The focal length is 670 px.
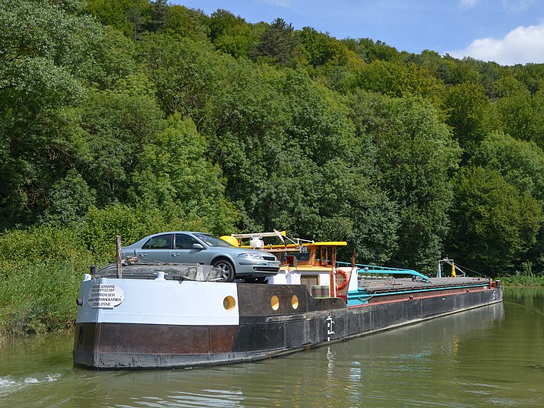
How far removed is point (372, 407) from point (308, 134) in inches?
1543

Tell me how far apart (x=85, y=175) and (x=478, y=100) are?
51049 millimetres

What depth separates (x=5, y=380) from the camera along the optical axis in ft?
44.9

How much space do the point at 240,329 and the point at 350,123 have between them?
136ft

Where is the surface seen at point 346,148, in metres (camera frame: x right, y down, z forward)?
(5.65, -4.22, 50.65)

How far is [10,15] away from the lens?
28219 millimetres

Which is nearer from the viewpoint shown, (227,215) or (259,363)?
(259,363)

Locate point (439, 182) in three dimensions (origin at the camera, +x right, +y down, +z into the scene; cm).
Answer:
(1331, -168, 5299)

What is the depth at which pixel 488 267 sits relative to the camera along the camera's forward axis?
57891 millimetres

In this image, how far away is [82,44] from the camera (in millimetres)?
31505

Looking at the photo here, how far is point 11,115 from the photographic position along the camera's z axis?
31407 millimetres

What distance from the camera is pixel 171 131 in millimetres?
39014

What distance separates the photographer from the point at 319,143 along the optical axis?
5024 centimetres

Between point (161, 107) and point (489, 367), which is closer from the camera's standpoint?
point (489, 367)

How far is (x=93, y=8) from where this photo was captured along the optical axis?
7275 cm

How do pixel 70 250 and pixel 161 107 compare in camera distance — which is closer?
pixel 70 250

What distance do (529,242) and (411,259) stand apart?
1396 centimetres

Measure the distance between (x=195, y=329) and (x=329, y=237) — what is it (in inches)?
1227

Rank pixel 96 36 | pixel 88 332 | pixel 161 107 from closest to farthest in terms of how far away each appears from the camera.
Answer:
pixel 88 332
pixel 96 36
pixel 161 107

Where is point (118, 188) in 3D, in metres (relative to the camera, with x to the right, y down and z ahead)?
(-8.86, -0.86, 38.71)

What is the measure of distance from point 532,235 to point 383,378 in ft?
155

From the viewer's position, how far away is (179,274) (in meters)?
15.4

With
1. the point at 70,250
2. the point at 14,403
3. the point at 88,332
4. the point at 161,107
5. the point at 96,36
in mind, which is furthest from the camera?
the point at 161,107
